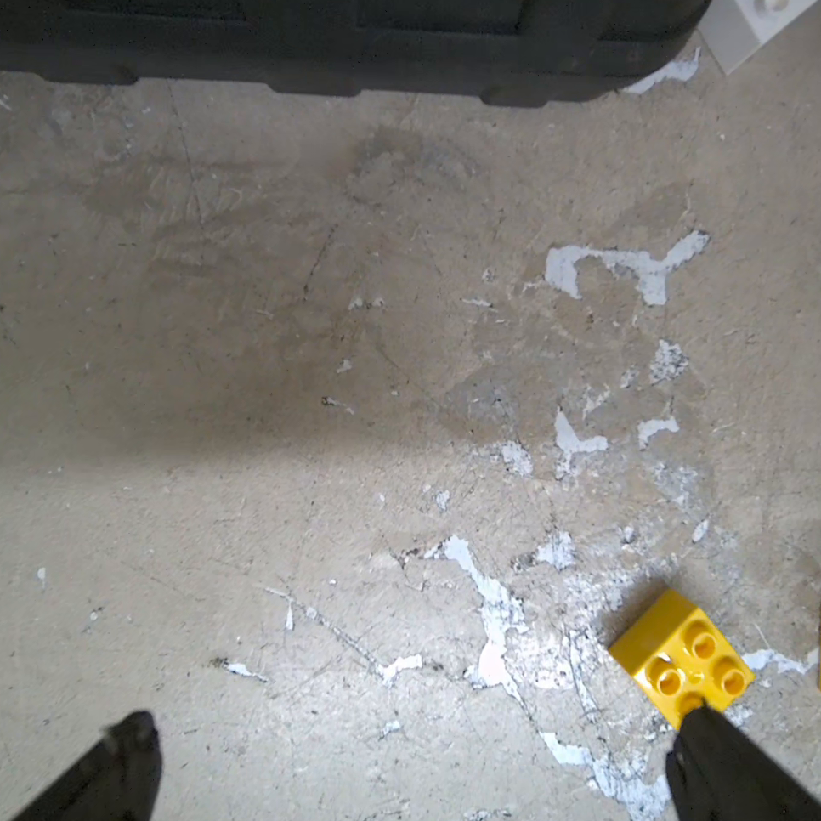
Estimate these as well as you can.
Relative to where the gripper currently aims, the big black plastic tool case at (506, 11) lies 18 mm to the right and 108 mm up.
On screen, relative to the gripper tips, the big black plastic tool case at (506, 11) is higher.
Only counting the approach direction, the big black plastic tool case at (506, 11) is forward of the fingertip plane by 100 mm.
